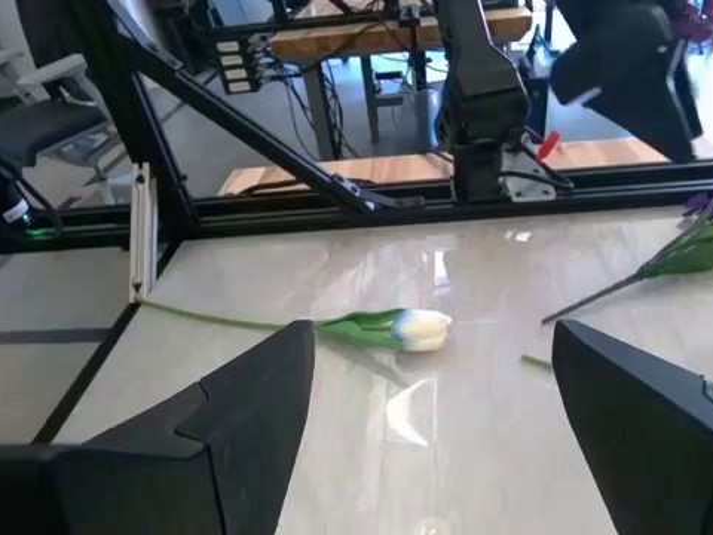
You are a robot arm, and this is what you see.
[INFO] measured depth of the spot at pixel (490, 394): 14.4 inches
[INFO] the spot at pixel (471, 320)/the spot at pixel (268, 110) closer to camera: the spot at pixel (471, 320)
[INFO] the spot at pixel (312, 222)/the spot at pixel (507, 476) closer to camera: the spot at pixel (507, 476)
